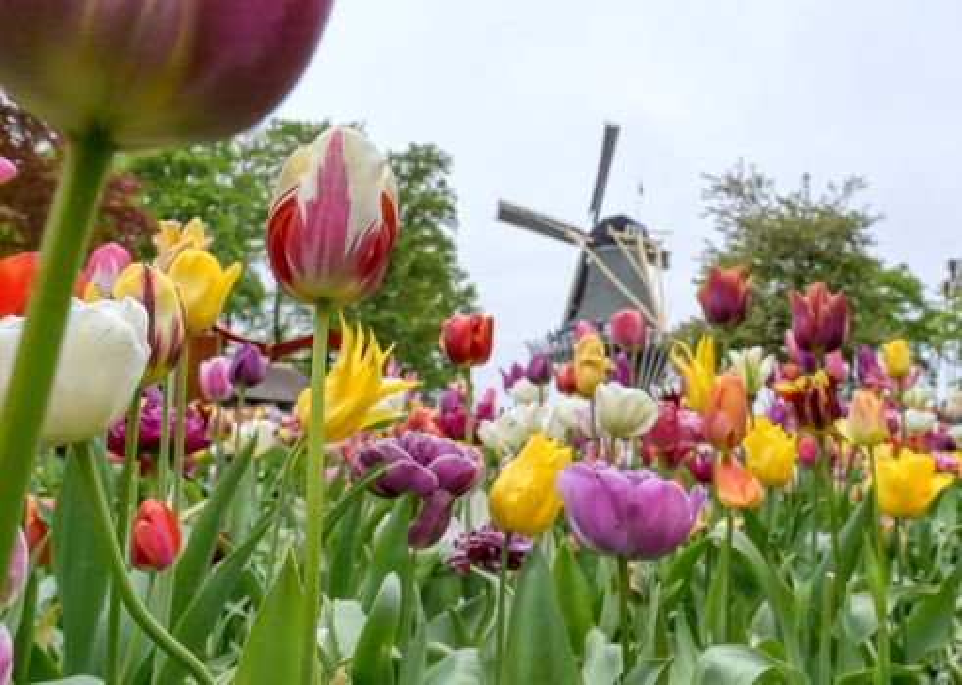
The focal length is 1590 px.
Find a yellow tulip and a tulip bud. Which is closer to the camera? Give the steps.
Yellow tulip: pixel (353, 388), depth ≈ 89.2 cm
Tulip bud: pixel (334, 220), depth ≈ 72.1 cm
Comparison: 72.1 < 89.2
Closer: tulip bud
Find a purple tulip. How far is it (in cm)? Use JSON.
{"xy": [627, 509], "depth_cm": 94.5}
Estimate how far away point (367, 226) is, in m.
0.723
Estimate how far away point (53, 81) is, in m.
0.463
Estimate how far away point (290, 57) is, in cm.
47.4
